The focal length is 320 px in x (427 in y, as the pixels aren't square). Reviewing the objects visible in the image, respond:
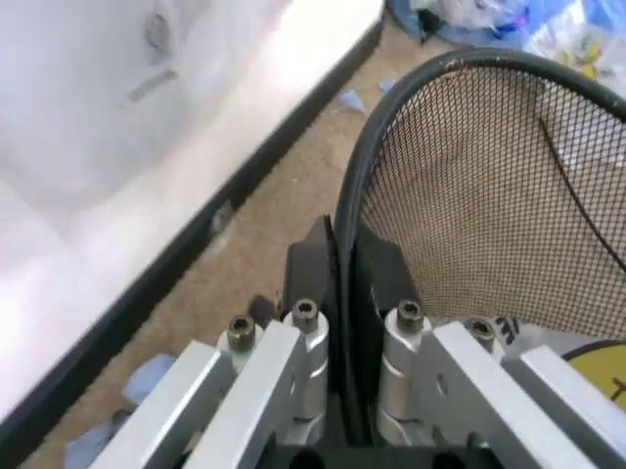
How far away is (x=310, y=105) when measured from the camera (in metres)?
0.547

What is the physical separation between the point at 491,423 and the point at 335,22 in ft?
1.913

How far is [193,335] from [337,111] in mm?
403

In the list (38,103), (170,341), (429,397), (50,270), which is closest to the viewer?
(429,397)

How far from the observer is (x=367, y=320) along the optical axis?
0.095m

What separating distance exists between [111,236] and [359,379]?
27.7 cm

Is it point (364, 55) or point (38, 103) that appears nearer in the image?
point (38, 103)

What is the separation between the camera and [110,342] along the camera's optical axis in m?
0.329

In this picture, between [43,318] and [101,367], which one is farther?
[101,367]

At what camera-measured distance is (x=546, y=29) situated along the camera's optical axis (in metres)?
0.755

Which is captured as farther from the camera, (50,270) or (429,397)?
(50,270)

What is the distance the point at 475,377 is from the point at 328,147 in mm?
514

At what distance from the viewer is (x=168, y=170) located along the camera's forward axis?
32.0 centimetres

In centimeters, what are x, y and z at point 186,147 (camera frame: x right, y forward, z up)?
(-13.0, 32.8, 7.0)

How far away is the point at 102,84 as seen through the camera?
0.160 metres

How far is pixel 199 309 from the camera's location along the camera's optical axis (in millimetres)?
384

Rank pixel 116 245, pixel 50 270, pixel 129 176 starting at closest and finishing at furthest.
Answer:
pixel 129 176 → pixel 50 270 → pixel 116 245

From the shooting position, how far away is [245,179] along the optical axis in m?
0.448

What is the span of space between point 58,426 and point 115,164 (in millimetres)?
247

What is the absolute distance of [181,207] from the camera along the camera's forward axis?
0.362m

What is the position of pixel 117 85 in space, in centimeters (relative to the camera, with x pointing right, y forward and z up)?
(-10.3, 16.7, 6.0)

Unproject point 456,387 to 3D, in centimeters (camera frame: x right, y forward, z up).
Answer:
(3.1, 6.7, -2.4)

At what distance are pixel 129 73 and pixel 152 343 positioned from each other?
0.256 metres
